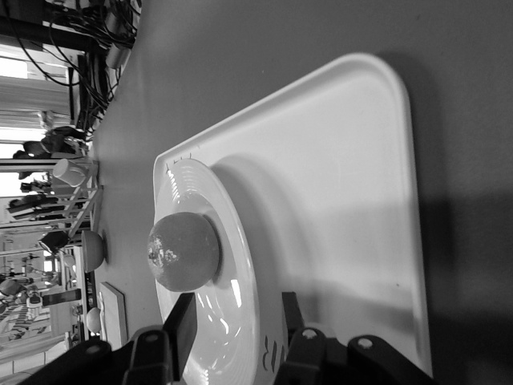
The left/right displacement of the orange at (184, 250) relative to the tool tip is 5.2 cm left.
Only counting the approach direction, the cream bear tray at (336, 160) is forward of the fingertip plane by 2.4 cm.
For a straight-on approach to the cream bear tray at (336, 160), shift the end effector 5.6 cm right and 7.6 cm up.
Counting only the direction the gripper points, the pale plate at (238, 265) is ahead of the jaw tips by 6.2 cm.
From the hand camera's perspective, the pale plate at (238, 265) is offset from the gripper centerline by 0.1 cm up.
